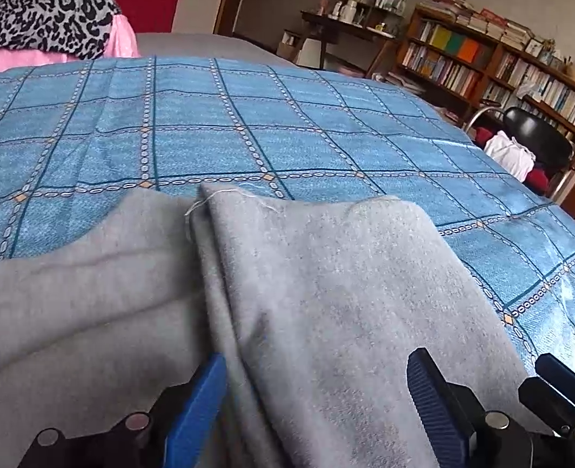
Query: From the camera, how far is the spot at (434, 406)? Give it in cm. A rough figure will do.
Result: 8 centimetres
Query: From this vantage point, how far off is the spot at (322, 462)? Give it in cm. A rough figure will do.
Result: 11 centimetres
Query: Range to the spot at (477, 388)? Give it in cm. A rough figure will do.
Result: 16 centimetres
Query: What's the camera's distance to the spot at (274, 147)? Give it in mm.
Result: 419 millimetres
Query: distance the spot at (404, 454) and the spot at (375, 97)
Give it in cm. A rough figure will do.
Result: 78 centimetres
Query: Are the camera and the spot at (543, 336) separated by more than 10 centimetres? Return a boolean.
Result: true
